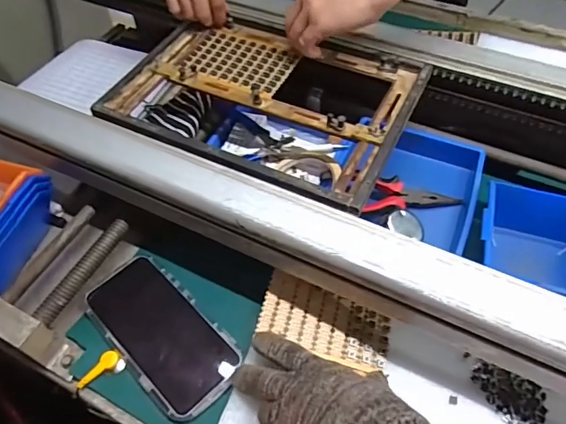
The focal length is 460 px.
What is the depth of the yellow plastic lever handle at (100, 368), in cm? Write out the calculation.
Edge pixels: (113, 350), (78, 390)
Physical span across the line of sight ≈ 4.8 cm
Span in the image = sqrt((113 - 78)^2 + (390 - 350)^2) = 53 px
Distance = focal length * physical span / span in the image = 460 * 4.8 / 53 = 41.7 cm
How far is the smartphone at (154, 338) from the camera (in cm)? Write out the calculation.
Edge pixels: (111, 274), (218, 398)
Physical span across the line of sight ≈ 15.4 cm
Span in the image = sqrt((218 - 111)^2 + (398 - 274)^2) = 164 px
Distance = focal length * physical span / span in the image = 460 * 15.4 / 164 = 43.2 cm
